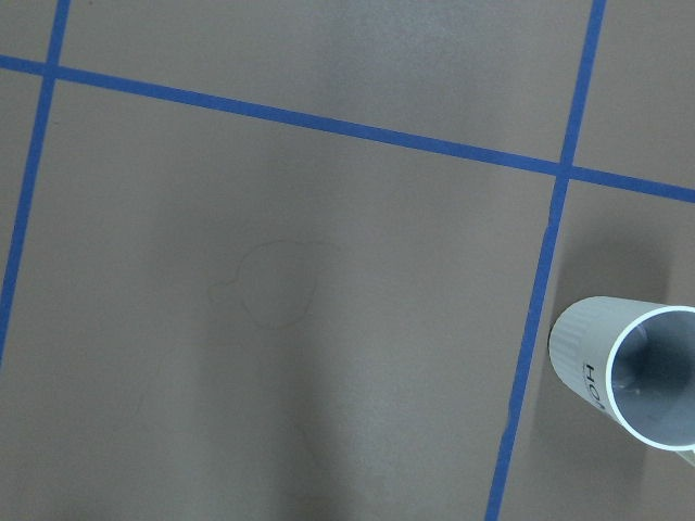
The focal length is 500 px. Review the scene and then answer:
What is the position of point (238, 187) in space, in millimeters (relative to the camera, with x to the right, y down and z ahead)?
(-85, -55, 387)

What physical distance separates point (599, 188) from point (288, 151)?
239mm

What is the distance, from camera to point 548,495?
38.6cm

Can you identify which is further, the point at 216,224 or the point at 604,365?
the point at 216,224

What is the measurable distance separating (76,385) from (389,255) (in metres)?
0.264

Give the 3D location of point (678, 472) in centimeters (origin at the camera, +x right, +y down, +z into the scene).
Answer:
(25.3, 16.5, 38.4)

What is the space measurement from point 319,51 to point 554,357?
29.1cm

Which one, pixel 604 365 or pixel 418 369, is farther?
pixel 418 369

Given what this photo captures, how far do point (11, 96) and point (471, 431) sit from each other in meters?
0.441

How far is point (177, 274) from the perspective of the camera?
0.389 m

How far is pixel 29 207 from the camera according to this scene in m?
0.390

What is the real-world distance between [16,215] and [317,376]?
266mm

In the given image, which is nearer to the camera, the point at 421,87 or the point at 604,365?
the point at 604,365

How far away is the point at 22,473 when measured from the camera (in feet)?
1.291

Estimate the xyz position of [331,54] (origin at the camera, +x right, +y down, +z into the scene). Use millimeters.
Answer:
(-13, -156, 383)

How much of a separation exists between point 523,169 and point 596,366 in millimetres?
156

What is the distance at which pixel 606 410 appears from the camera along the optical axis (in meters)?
0.303

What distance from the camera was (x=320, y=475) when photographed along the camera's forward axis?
1.278 feet

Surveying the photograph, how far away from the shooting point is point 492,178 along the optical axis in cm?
38.3

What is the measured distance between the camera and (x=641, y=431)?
0.309 meters

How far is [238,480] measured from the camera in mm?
391
